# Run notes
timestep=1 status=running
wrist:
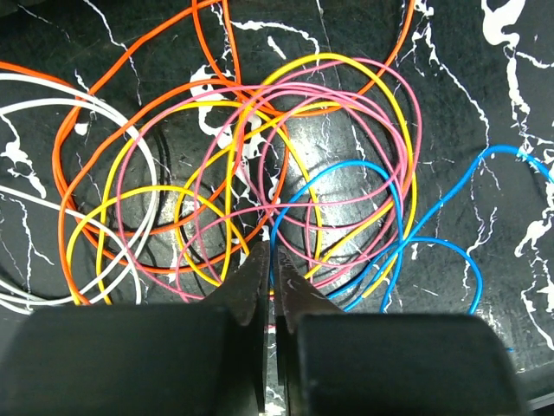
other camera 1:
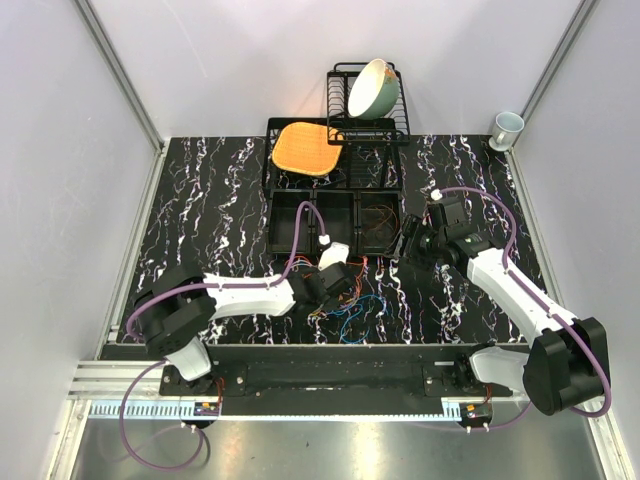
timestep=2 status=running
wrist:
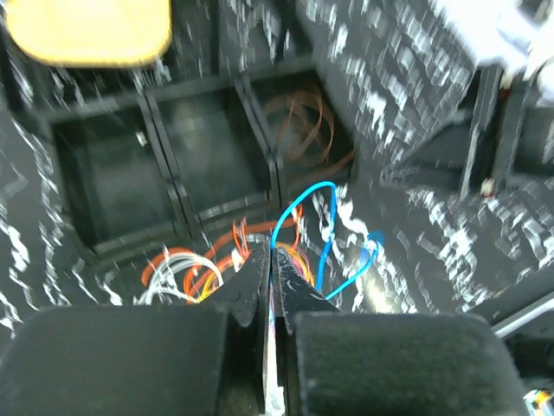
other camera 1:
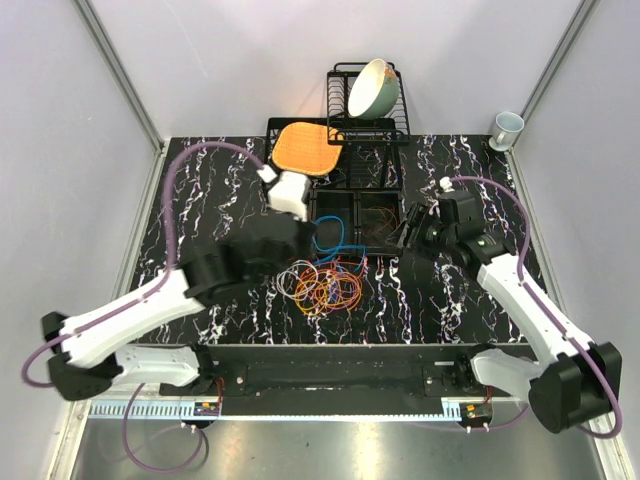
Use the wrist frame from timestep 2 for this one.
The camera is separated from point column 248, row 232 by 45.8 cm.
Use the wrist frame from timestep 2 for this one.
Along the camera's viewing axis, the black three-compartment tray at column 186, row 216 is 39.5 cm out.
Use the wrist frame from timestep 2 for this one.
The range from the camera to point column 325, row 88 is 46.3 cm.
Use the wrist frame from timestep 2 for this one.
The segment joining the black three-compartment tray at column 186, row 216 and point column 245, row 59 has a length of 30.1 cm.
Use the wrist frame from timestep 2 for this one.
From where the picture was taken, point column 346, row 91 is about 56.4 cm away.
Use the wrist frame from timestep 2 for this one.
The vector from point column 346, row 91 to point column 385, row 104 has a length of 7.0 cm.
